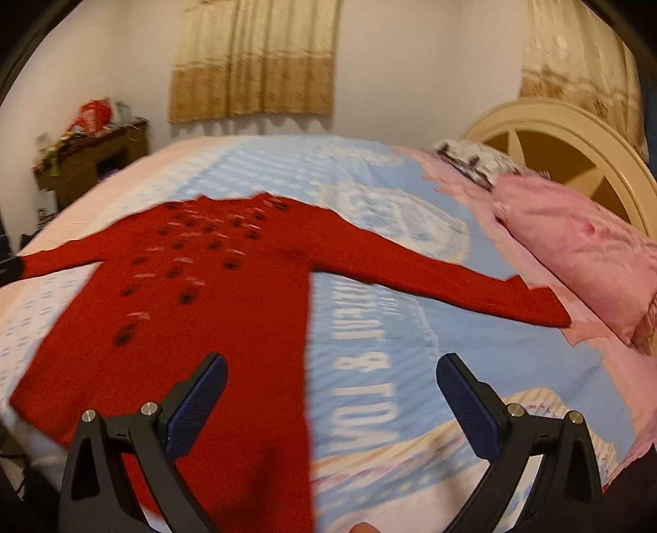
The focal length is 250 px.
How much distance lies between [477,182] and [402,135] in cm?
146.7

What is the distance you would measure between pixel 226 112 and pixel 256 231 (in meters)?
2.12

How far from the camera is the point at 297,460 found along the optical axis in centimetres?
13.1

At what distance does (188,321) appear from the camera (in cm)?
22.3

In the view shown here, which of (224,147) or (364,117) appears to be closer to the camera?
(224,147)

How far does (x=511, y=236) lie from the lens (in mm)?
500

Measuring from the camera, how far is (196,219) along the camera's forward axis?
40.8cm

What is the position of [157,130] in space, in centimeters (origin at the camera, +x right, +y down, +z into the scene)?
(-176.2, -155.6, 175.9)

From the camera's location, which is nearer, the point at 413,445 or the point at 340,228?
the point at 413,445

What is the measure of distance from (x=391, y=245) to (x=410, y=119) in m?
2.13

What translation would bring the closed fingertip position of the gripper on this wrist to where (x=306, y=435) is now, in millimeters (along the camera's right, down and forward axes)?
(-18, 66, 18)

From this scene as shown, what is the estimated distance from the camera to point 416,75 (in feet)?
5.09

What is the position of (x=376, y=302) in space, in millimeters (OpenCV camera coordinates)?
(51, 22, 278)

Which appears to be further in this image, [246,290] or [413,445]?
[246,290]

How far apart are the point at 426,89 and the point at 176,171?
2152 millimetres

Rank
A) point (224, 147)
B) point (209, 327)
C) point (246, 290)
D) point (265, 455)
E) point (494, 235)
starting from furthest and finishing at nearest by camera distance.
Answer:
point (224, 147) > point (494, 235) > point (246, 290) > point (209, 327) > point (265, 455)

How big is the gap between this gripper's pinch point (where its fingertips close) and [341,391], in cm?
7.1

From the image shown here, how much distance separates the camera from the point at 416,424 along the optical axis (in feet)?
0.51

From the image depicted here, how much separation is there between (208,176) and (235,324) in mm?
578

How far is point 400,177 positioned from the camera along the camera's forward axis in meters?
0.72

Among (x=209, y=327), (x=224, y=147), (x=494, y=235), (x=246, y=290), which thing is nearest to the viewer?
(x=209, y=327)

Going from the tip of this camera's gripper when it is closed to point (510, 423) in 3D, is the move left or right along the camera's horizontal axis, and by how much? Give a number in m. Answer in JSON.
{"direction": "right", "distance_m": 0.056}

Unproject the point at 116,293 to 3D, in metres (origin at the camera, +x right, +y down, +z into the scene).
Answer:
(-0.279, 0.014, 0.239)

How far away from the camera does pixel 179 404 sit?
6.7cm

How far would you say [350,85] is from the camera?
1.67m

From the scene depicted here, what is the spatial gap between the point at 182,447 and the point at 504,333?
1.007 ft

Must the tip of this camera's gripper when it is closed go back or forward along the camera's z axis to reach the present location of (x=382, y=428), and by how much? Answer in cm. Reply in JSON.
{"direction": "forward", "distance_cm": 2.4}
